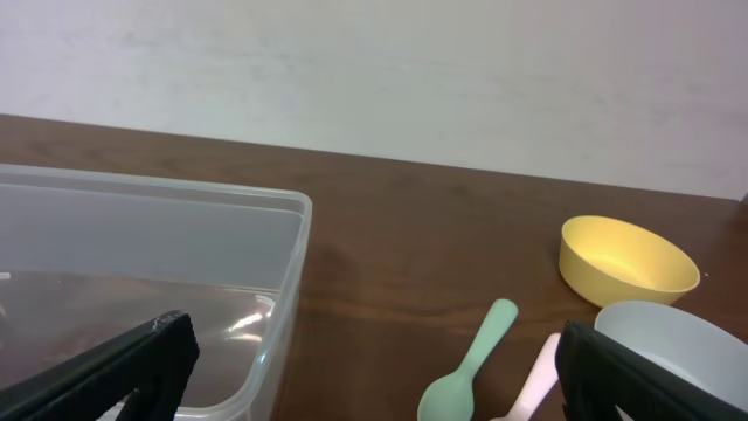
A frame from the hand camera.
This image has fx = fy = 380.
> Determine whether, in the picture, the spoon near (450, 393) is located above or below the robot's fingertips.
Below.
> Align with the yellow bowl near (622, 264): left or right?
Right.
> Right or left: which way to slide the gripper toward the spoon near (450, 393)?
Right.
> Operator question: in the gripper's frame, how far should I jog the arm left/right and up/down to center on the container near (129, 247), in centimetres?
20.6 cm left and 9.1 cm down.
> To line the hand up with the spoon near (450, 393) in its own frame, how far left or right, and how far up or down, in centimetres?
5.5 cm right and 15.5 cm down.
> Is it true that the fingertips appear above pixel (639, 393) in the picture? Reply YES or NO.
YES.
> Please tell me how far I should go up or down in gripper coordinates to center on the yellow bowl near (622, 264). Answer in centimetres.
15.6 cm down.
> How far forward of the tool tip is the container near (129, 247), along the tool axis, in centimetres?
20.4 cm.
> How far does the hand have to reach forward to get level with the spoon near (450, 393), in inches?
4.5 in.
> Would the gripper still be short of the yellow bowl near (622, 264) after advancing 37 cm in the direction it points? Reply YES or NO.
NO.
